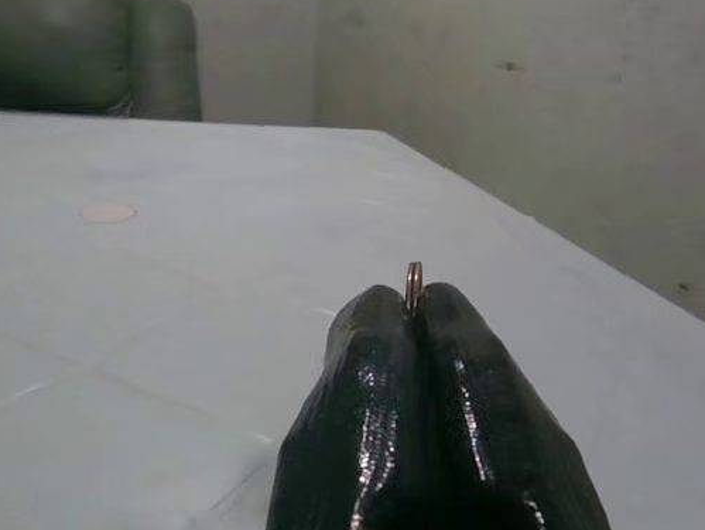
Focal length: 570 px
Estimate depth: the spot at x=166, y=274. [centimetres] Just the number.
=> 37.3
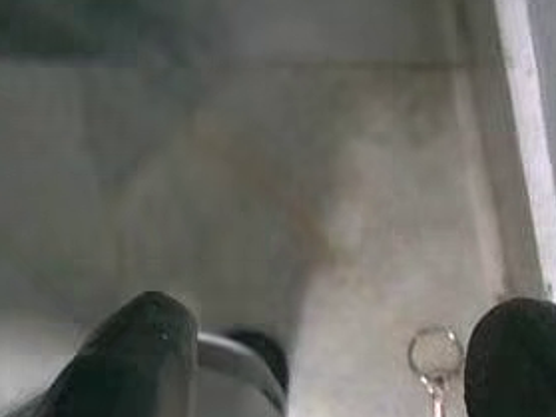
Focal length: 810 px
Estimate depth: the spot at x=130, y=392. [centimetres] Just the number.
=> 7.1
